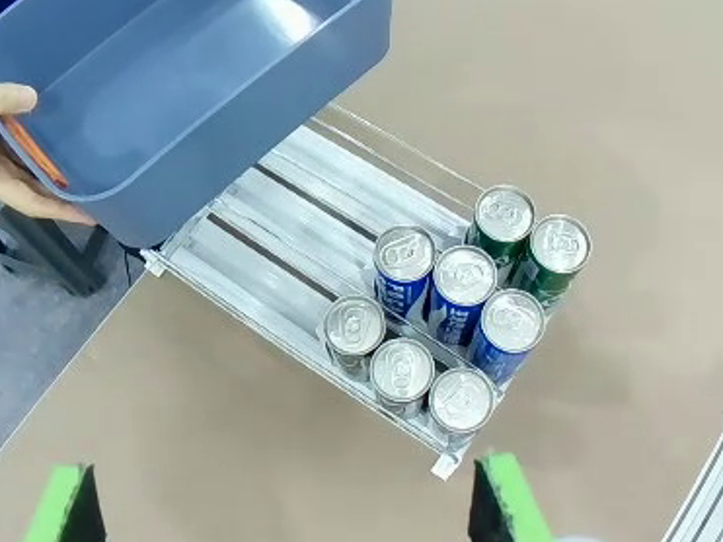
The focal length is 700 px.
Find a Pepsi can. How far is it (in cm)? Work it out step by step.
Position in the image: (404, 248)
Edges: (377, 271), (431, 271)
Apparent span = 431 - 377 = 54 px
Real span: about 4.4 cm
Depth = focal length * real span / apparent span = 700 * 4.4 / 54 = 57.0 cm
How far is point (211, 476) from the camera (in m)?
0.660
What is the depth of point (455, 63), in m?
0.789
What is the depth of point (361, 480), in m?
0.639
